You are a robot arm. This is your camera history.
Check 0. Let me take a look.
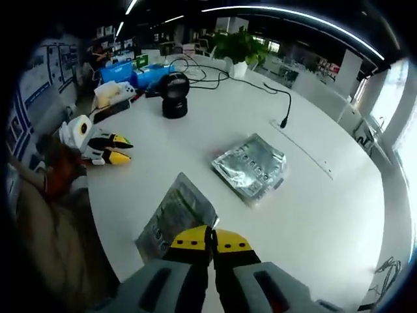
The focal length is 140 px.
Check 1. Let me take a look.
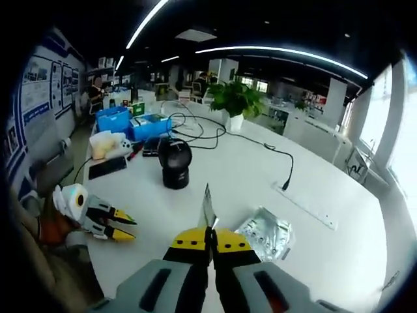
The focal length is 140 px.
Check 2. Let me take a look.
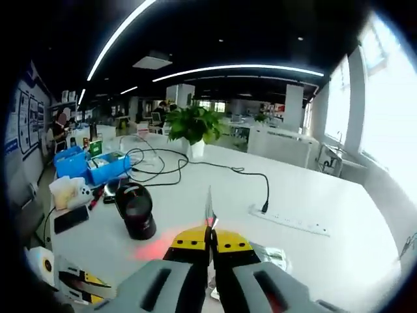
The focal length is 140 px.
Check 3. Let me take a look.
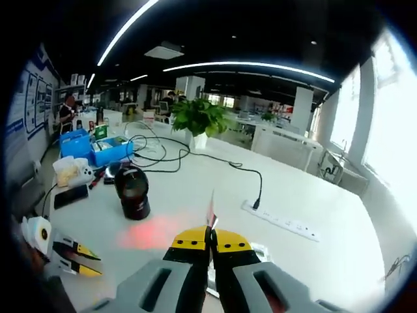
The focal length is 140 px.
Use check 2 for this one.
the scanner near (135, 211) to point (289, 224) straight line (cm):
42.0
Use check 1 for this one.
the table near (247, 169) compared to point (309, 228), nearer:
point (309, 228)
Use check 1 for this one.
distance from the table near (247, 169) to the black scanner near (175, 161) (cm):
28.6
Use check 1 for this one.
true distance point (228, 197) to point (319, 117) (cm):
493.2
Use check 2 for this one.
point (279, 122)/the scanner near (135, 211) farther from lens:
point (279, 122)
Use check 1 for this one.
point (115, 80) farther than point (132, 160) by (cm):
319.5
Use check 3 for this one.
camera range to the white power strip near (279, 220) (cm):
37.9
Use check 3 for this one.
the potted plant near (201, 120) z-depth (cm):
72.2
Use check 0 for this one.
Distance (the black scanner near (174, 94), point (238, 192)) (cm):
30.7
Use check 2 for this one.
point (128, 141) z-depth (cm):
113.6
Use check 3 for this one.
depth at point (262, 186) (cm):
56.8
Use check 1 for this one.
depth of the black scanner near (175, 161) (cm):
34.6
